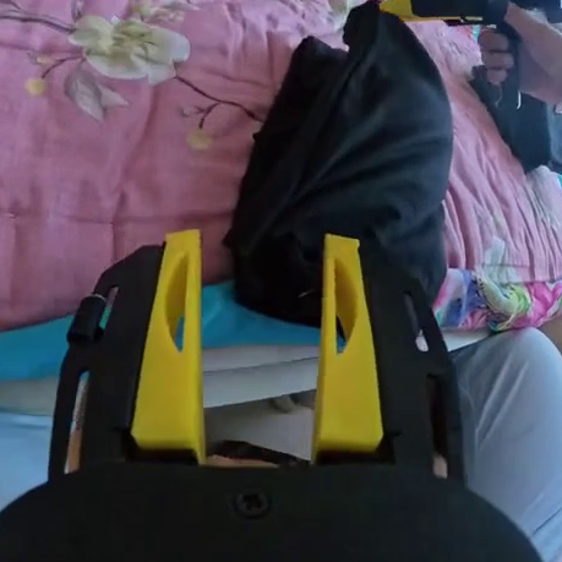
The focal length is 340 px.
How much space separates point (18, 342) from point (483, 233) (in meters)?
0.68

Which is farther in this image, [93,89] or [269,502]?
[93,89]

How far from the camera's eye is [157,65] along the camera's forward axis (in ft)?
1.01

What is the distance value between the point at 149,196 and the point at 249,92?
0.20 m

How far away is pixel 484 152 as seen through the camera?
705 mm

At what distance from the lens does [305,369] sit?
0.37 m

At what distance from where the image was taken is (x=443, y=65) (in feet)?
2.64

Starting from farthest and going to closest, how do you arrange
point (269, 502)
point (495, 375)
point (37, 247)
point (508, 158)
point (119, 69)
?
point (508, 158) > point (495, 375) > point (119, 69) > point (37, 247) > point (269, 502)

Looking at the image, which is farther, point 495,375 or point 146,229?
point 495,375

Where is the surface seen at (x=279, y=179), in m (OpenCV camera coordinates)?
(-0.001, -0.088, 0.291)

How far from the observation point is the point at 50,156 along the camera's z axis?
0.23 meters

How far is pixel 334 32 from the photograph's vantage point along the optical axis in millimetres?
554

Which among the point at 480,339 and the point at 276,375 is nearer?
the point at 276,375

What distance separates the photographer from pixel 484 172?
2.176 ft

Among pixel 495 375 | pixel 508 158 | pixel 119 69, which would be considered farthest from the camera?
pixel 508 158

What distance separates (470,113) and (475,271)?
0.51 meters

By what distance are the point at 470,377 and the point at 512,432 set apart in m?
0.14

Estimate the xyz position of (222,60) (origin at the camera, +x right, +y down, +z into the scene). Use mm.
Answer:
(-71, -267, 360)

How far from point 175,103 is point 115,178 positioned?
0.361 feet

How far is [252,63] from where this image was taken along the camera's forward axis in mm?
391

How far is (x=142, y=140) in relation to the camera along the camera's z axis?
0.922 feet

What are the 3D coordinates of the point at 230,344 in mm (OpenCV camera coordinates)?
(-46, 59, 316)

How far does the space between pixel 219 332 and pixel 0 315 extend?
7.10 inches
